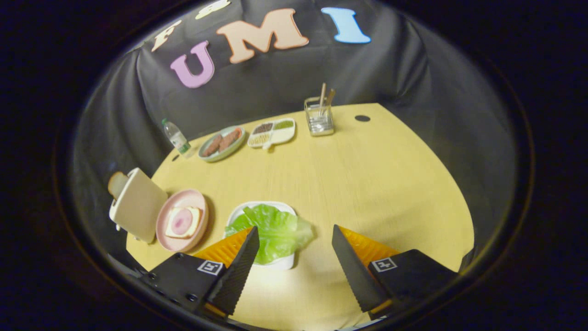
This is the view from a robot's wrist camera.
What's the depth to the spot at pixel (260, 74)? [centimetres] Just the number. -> 55.8
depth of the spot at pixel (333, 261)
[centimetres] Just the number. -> 18.9
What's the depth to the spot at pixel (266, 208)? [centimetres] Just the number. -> 27.3
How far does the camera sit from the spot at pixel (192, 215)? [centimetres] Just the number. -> 28.7
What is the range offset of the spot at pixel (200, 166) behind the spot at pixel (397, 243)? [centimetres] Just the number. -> 29.2
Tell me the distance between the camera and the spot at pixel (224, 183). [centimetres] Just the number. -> 37.6
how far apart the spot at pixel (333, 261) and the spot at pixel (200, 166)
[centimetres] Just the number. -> 53.2
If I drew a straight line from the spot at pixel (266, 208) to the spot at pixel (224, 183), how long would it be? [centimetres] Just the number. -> 17.8
